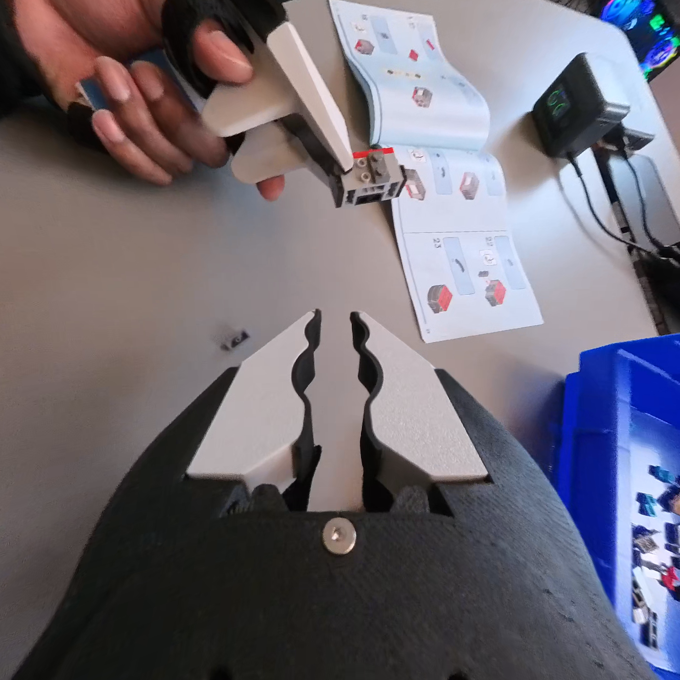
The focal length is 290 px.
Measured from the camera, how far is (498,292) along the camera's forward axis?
259mm

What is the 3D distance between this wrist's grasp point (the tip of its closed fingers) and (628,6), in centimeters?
278.8

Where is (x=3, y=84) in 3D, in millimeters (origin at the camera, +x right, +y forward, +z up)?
(-197, 167, 150)

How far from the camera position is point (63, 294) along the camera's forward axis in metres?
0.174

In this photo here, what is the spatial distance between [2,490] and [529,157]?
1.670 ft

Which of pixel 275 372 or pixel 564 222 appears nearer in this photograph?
pixel 275 372

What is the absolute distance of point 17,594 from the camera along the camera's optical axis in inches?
5.38

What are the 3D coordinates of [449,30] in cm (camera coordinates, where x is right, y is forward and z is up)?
(13.3, 34.5, 37.4)

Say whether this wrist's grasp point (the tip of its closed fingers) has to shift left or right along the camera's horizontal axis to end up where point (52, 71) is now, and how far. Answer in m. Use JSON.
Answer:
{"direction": "left", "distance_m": 0.155}

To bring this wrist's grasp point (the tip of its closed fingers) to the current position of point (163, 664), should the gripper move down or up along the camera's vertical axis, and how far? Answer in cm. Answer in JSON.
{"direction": "down", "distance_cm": 5.7}

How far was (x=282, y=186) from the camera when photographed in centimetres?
18.4

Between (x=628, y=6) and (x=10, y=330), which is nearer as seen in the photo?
(x=10, y=330)

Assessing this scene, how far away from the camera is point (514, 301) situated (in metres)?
0.261

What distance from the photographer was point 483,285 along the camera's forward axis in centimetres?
25.7

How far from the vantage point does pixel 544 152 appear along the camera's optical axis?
331 millimetres

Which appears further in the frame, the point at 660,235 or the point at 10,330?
the point at 660,235

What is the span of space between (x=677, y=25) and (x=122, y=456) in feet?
8.847

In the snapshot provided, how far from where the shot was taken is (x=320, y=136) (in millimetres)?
144

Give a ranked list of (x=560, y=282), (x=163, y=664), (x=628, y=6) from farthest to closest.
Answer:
(x=628, y=6), (x=560, y=282), (x=163, y=664)

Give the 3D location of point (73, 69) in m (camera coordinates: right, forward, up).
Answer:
(-0.146, 0.156, 0.148)

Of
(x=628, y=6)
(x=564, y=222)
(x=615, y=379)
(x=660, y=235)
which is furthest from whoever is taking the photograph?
(x=628, y=6)

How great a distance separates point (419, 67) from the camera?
0.987 ft

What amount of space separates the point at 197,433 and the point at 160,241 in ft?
0.580

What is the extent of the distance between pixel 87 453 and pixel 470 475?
19.5cm

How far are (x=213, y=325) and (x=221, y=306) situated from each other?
14mm

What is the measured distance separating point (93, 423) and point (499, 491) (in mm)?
201

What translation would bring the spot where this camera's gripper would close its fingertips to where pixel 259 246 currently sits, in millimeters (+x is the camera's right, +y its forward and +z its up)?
(-59, 61, 55)
